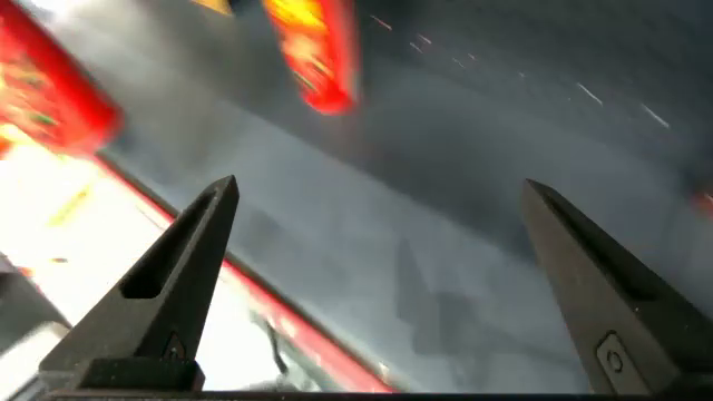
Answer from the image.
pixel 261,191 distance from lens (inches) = 13.9
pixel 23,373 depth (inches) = 16.0
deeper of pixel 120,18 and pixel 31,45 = pixel 120,18
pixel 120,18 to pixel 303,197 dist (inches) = 17.3
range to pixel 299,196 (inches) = 13.5
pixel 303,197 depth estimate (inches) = 13.5
